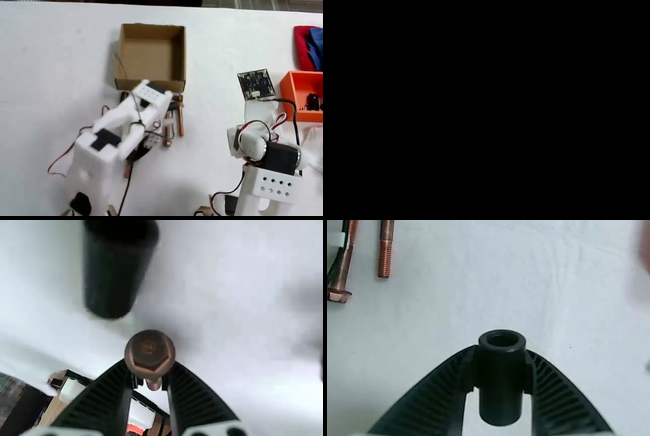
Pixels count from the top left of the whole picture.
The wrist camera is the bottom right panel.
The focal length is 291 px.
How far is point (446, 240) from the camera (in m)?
0.24
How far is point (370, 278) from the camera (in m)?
0.23
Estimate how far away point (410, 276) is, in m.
0.24
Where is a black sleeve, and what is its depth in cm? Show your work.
Position in the image: (501, 383)
Edge pixels: (501, 329), (501, 425)
Span in pixels = 425 - 329 = 96 px
Physical span ~ 4.2 cm
Distance = focal length * physical span / span in pixels = 291 * 4.2 / 96 = 12.7 cm
